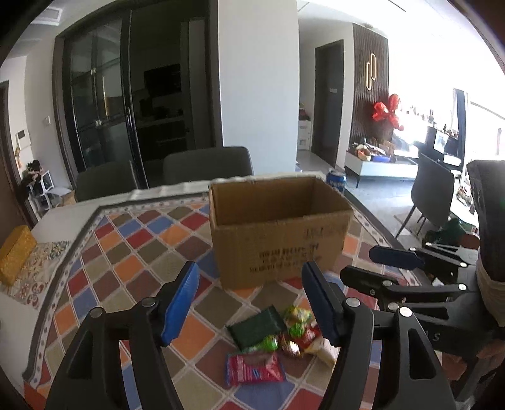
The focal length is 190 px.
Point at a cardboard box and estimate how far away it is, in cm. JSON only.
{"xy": [269, 226], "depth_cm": 26.2}
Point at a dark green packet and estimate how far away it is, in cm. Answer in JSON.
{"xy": [249, 332], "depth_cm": 26.5}
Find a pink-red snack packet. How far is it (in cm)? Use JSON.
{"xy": [251, 367], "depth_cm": 21.0}
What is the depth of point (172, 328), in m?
0.074
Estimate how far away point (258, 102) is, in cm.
124.8
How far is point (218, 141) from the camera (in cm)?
137.4
